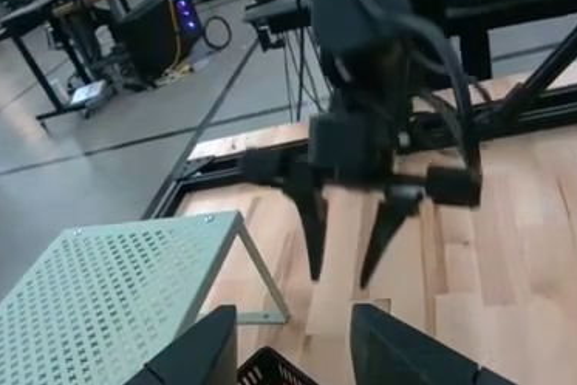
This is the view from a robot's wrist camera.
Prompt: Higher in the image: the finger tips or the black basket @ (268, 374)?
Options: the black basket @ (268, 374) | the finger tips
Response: the finger tips

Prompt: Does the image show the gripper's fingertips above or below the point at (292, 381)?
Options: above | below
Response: above

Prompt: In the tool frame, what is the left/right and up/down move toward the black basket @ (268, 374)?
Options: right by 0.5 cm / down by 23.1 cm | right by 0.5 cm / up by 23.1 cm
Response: right by 0.5 cm / down by 23.1 cm

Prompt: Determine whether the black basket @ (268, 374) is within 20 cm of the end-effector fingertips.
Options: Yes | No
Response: No

